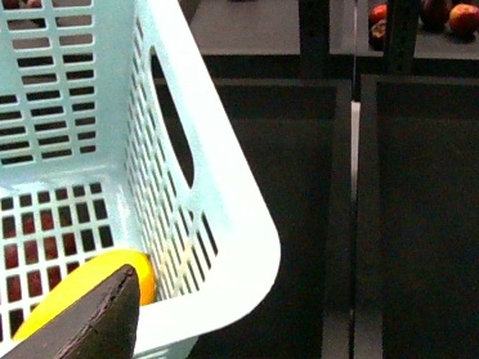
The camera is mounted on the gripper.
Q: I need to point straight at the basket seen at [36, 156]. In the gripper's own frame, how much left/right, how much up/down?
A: 23.4 centimetres to the left, 13.1 centimetres down
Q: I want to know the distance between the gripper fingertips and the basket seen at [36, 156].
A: 40.0 centimetres
